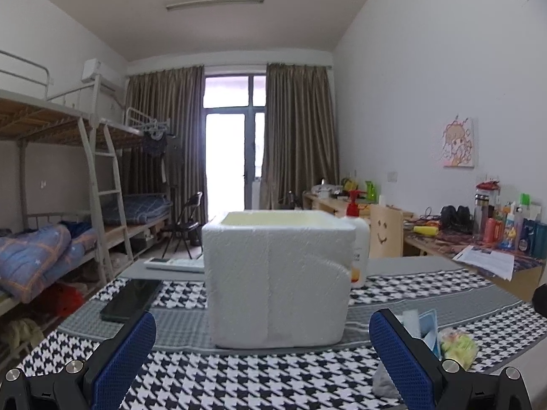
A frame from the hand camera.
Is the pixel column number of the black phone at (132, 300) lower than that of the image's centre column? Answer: Yes
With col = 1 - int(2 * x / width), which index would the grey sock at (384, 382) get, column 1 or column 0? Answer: Column 0
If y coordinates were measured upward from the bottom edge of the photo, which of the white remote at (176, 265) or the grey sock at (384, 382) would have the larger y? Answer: The white remote
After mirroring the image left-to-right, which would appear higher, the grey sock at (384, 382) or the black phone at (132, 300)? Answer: The black phone
